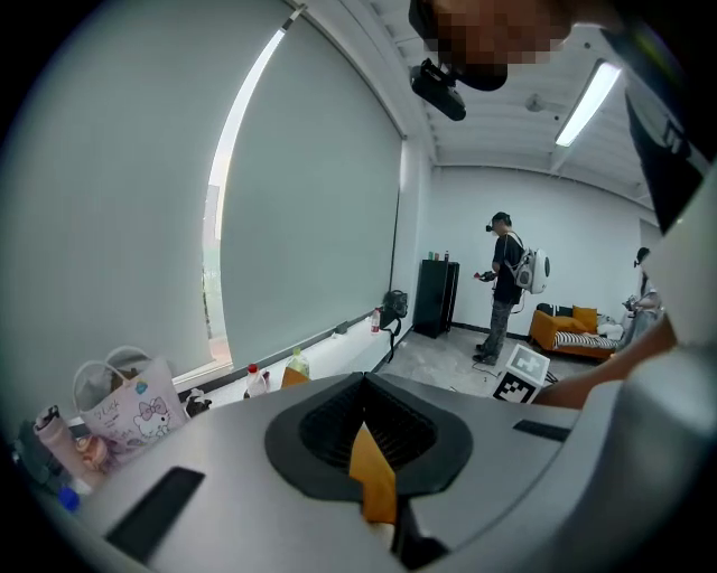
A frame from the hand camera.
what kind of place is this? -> a white-walled indoor room
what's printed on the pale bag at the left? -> it has a hello kitty style cartoon cat with a pink bow, plus some lettering.
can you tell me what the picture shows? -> a fisheye view past a gripper holding something orange-yellow, in a room with people wearing headgear, a window with pale blinds, a black cabinet and an orange sofa.
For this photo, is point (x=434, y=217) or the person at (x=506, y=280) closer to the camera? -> person at (x=506, y=280)
